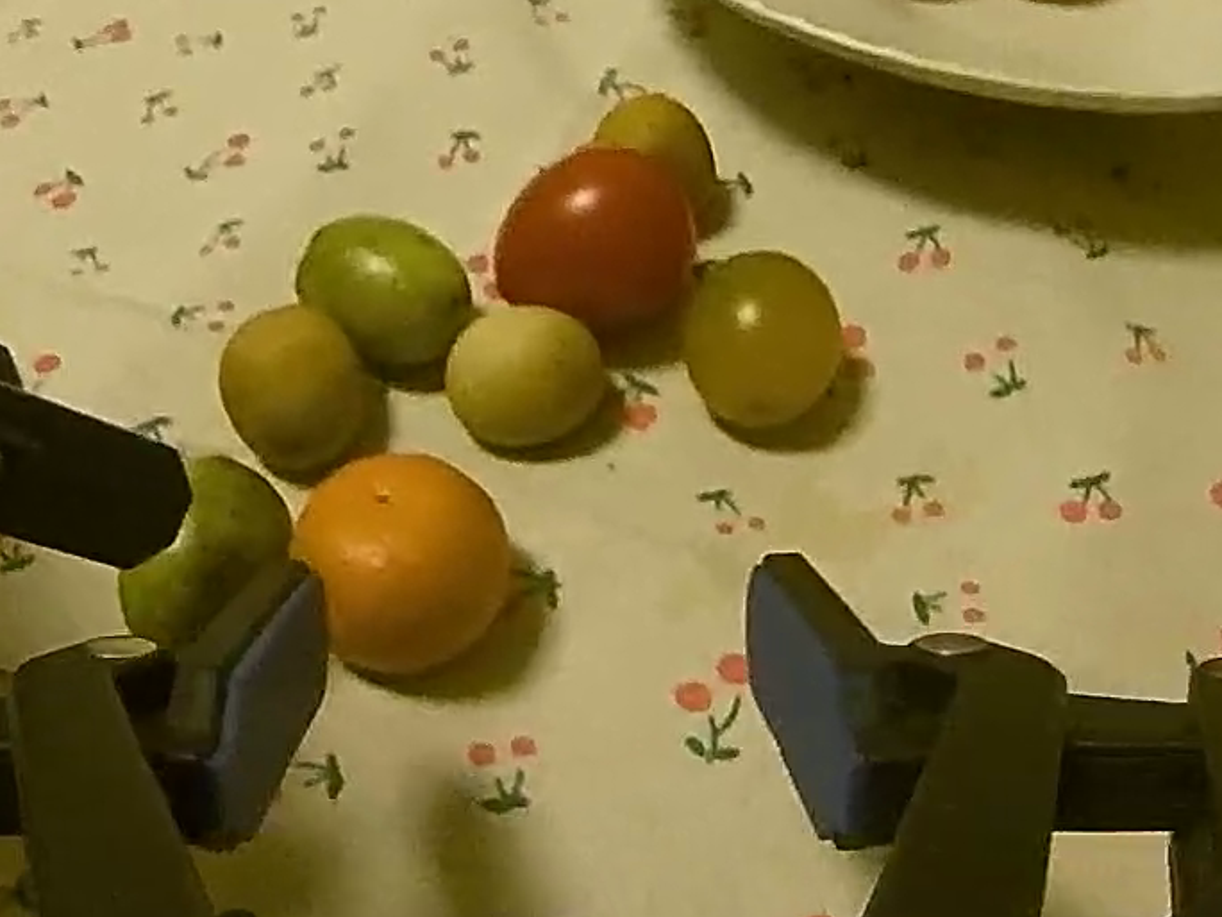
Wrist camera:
Query: Am I right that the green fruit seen at (399, 294) is wider than 8.1 cm? Answer yes or no.
Result: no
Query: Where along the depth axis is the large orange fruit seen at (410, 544), counting from the camera (centimetres)? Tell me briefly.
Result: In camera coordinates, the large orange fruit seen at (410, 544) has a depth of 19.6 cm.
